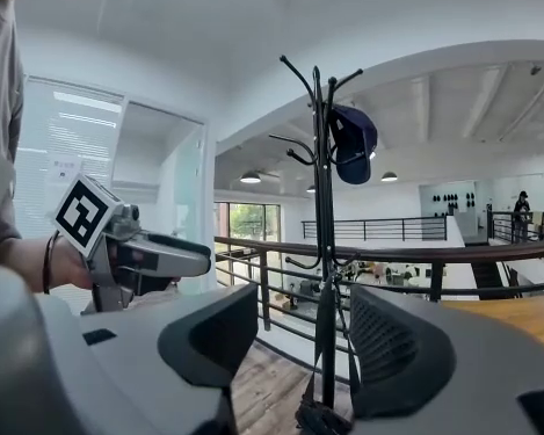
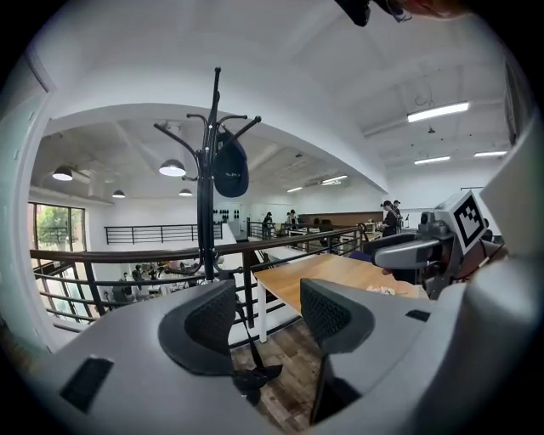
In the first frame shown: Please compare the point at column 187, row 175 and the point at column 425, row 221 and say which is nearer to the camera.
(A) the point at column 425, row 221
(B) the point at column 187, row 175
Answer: B
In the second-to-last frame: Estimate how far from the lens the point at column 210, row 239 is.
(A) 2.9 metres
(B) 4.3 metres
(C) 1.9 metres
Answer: C
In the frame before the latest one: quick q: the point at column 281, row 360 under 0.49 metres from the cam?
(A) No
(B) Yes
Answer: A
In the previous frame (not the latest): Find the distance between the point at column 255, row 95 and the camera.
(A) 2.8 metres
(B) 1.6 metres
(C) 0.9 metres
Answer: B
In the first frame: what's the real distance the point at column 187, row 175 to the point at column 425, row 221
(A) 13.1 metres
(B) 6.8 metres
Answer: B
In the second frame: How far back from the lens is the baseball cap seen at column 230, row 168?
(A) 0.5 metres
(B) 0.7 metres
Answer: A
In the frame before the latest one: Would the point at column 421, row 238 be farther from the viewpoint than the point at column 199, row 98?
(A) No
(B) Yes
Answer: B
